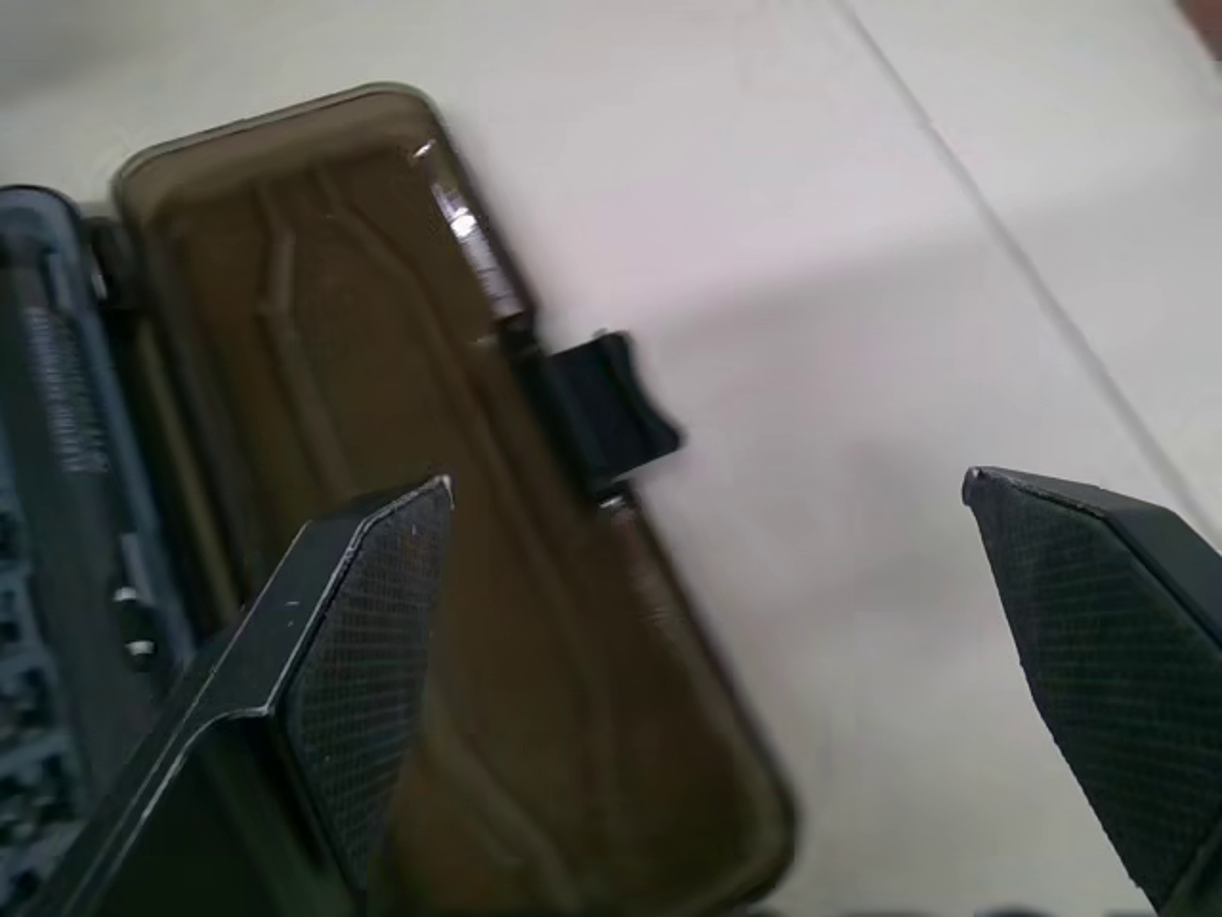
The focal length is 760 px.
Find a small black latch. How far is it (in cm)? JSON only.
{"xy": [600, 419], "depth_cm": 16.6}
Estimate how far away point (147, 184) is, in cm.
17.0
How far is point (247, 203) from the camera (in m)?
0.178
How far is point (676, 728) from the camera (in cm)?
14.3
